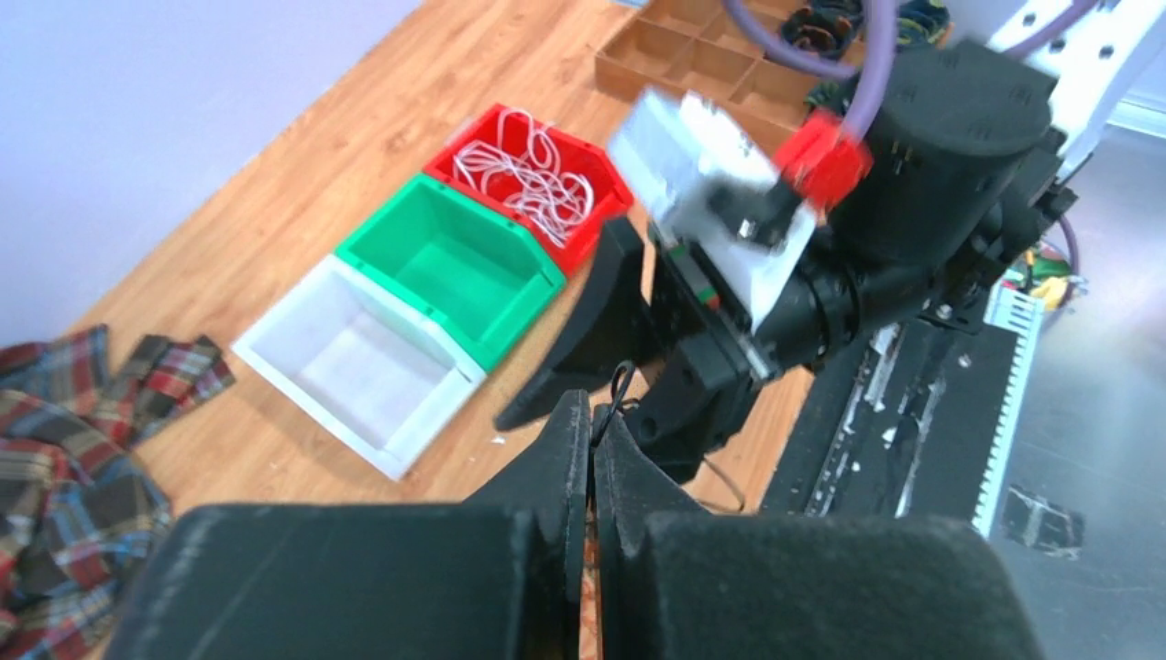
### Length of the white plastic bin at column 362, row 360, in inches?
Roughly 7.4 in.

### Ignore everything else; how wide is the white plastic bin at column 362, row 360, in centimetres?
My estimate is 11.9 cm.

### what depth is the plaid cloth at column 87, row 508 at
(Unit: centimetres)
50.1 cm from the camera.

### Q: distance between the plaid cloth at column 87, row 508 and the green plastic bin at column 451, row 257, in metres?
Roughly 0.387 m in a straight line.

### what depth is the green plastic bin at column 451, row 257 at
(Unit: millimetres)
It's about 635 mm away.

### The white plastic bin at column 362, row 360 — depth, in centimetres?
The depth is 58.0 cm.

